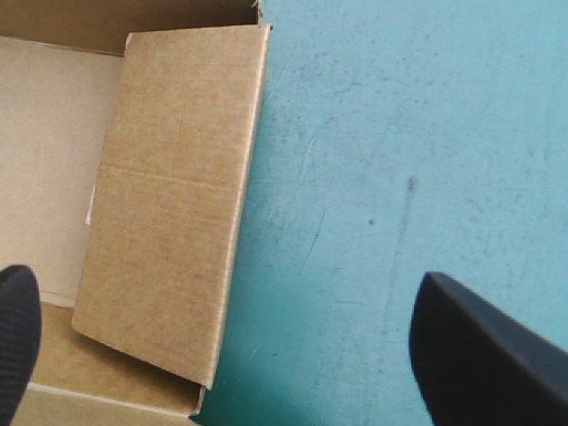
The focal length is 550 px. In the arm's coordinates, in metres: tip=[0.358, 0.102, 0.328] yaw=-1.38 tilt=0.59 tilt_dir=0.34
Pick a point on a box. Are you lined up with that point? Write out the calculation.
Box: pixel (63, 116)
Where the gripper would land: (254, 293)
Gap right in the picture ≈ -0.137 m
Gap up in the picture ≈ 0.120 m
Picture right, in the arm's axes = (cos(yaw), sin(yaw)) = (cos(-1.38), sin(-1.38)) = (0.190, -0.982)
Picture up, in the arm's axes = (-sin(yaw), cos(yaw)) = (0.982, 0.190)
Move = gap right * picture right + gap up * picture up = -0.137 * (0.190, -0.982) + 0.120 * (0.982, 0.190) = (0.092, 0.157) m
New position = tip + move = (0.358, 0.102) + (0.092, 0.157) = (0.450, 0.259) m
Distance to move = sqrt(0.092^2 + 0.157^2) = 0.182 m
Lined up (within 0.02 m)? 0.182 >= 0.02, so no
